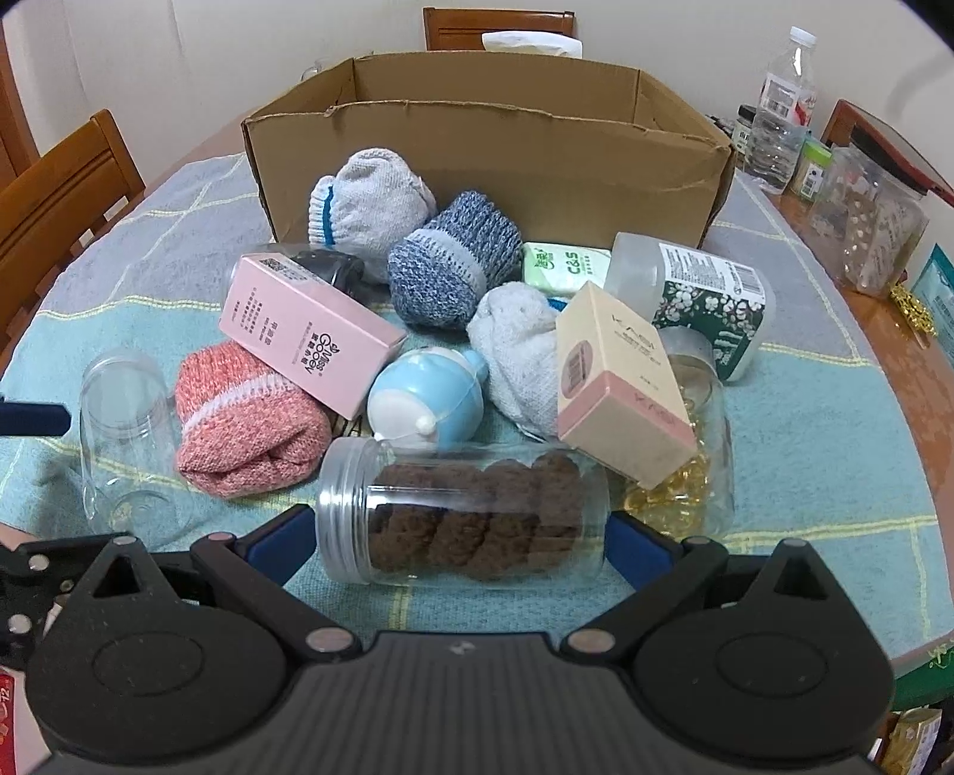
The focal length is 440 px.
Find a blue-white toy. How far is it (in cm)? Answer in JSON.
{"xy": [424, 400], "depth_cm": 16.3}
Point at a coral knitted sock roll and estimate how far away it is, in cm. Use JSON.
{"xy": [251, 421], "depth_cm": 16.6}
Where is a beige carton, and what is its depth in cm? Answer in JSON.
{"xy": [620, 388], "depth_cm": 12.2}
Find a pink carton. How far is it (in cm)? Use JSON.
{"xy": [310, 331], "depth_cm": 17.2}
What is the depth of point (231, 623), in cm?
5.5
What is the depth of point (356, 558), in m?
0.132
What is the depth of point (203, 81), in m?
0.933
